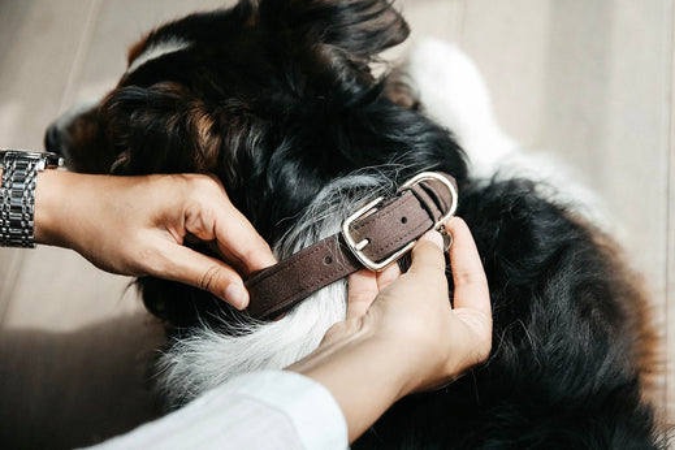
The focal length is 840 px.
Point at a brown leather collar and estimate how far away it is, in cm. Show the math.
Location: (357, 245)
Edges: (247, 307), (455, 187)
Span in pixels = sqrt((455 - 247)^2 + (307 - 187)^2) = 240 px
Actual span: about 15.1 cm
Depth = focal length * actual span / span in pixels = 840 * 15.1 / 240 = 52.9 cm
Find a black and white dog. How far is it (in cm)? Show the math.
Location: (344, 156)
Edges: (141, 42), (666, 442)
Span in pixels = sqrt((666 - 141)^2 + (442 - 42)^2) = 660 px
Actual span: about 45.4 cm
Depth = focal length * actual span / span in pixels = 840 * 45.4 / 660 = 57.8 cm
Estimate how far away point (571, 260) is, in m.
0.579
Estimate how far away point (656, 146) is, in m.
0.788
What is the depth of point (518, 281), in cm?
56.9
